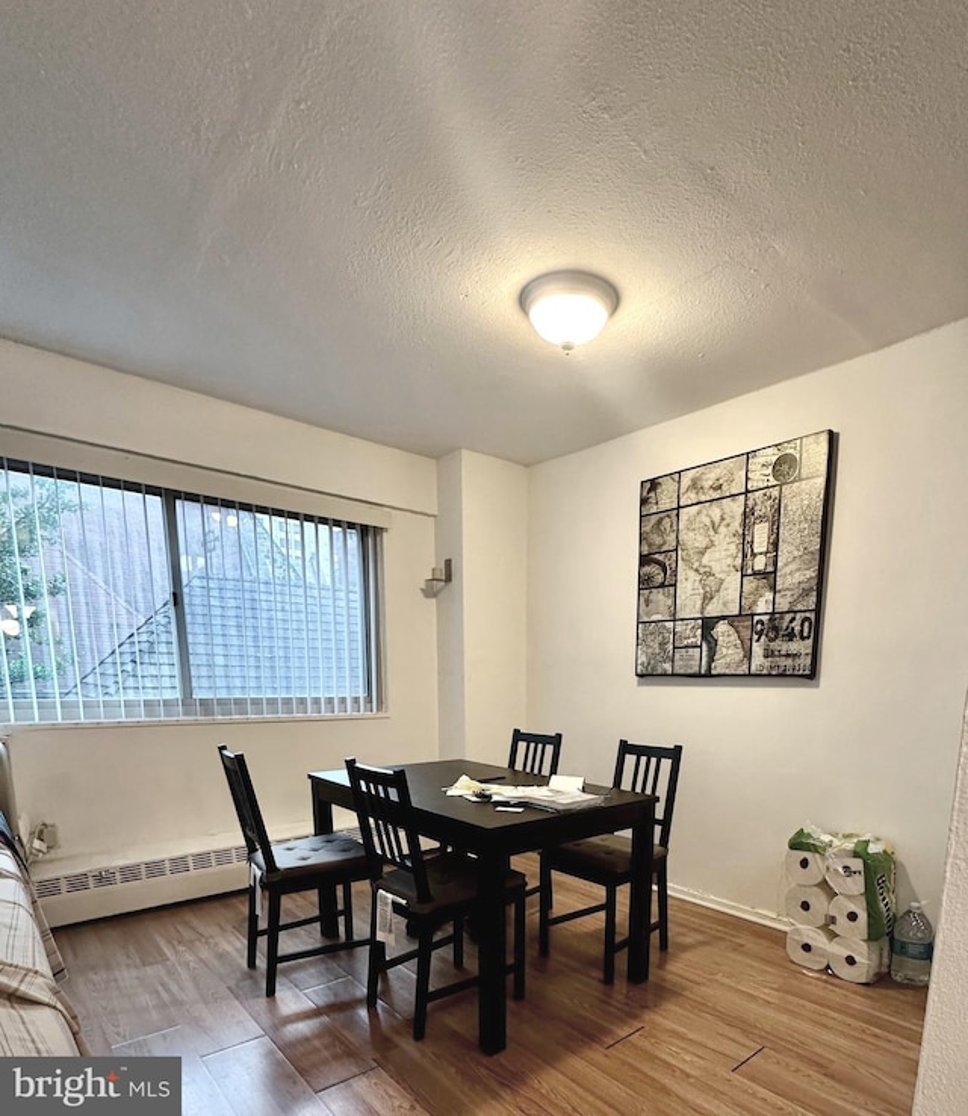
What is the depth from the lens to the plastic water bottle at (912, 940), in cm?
218.9
